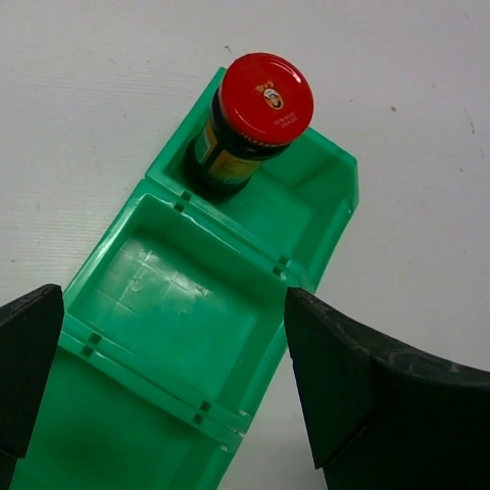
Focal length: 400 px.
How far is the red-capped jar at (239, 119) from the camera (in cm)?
27.1
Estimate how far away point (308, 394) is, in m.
0.118
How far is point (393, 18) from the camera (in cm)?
49.0
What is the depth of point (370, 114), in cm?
45.3
